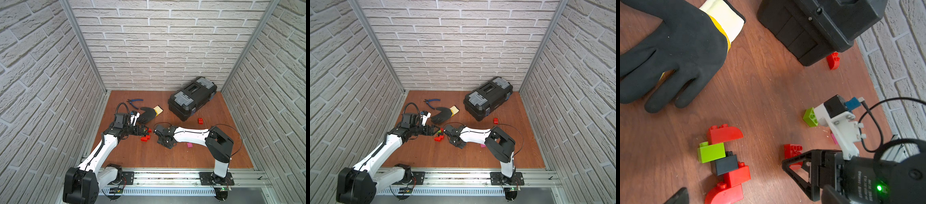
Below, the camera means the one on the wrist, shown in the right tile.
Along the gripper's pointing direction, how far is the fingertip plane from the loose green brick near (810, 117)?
21.7cm
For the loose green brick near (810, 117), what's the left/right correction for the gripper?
right 12.7cm
